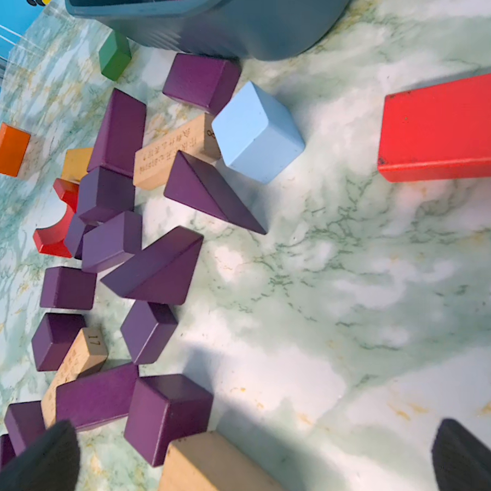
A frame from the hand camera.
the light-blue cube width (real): 41 millimeters
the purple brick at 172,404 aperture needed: 39 millimeters
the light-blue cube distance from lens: 167 millimeters
